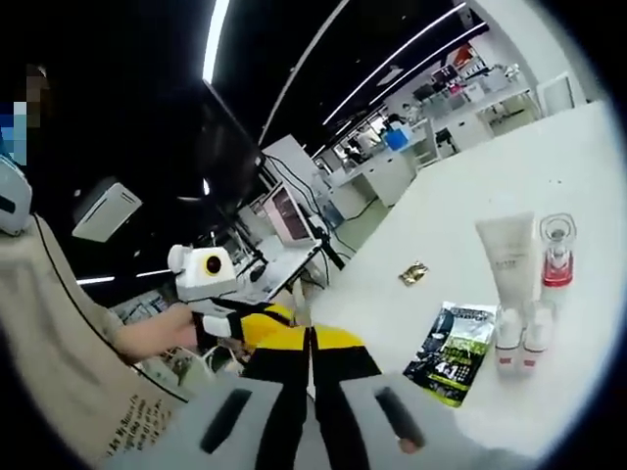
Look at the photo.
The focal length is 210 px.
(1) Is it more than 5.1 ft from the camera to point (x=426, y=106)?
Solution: Yes
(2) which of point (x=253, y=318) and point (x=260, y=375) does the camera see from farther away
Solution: The farther one is point (x=253, y=318).
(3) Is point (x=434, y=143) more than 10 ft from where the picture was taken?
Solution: No
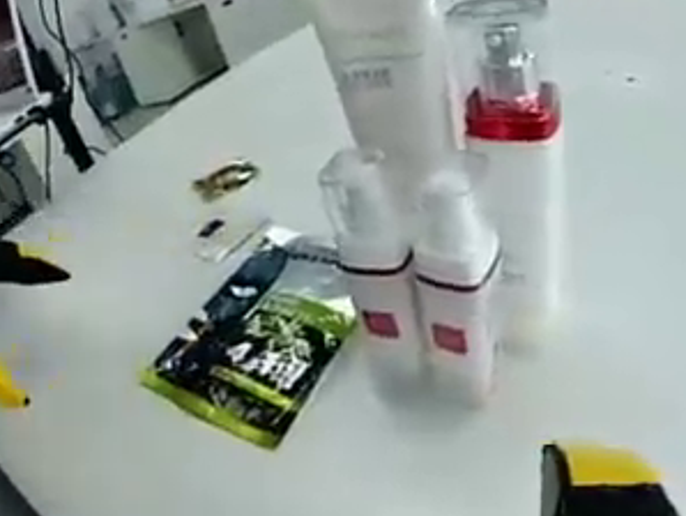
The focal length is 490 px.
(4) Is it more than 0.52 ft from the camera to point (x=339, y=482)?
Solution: Yes
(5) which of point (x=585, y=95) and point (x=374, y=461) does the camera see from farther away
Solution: The farther one is point (x=585, y=95).
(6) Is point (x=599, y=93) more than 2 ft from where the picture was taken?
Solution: No
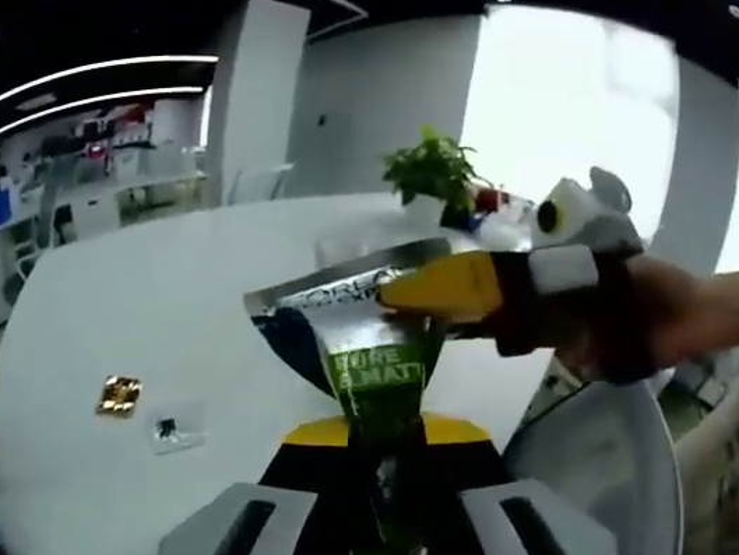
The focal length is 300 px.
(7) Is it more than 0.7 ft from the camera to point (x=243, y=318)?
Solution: Yes
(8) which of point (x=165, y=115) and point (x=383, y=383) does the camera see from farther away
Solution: The farther one is point (x=165, y=115).
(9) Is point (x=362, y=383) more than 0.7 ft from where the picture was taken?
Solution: No
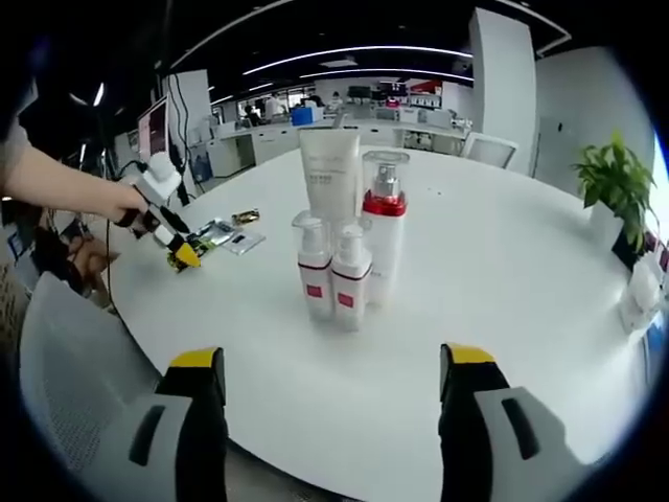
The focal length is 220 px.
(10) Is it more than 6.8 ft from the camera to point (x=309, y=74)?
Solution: Yes
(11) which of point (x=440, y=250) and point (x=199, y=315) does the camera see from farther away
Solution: The farther one is point (x=440, y=250).
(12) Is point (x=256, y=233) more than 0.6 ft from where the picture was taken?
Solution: Yes
